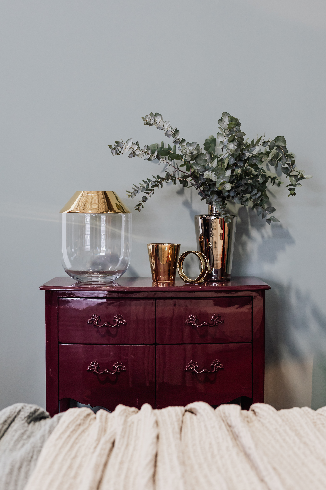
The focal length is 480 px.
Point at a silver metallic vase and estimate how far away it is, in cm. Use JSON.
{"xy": [216, 242], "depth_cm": 165.3}
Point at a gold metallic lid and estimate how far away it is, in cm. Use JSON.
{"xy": [95, 203], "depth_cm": 161.4}
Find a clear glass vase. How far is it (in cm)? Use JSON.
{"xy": [96, 236], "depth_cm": 167.0}
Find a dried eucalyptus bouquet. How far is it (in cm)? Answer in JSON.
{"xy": [217, 165], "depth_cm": 162.8}
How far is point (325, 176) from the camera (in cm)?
182.5
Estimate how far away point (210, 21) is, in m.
1.796
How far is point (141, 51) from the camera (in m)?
1.799
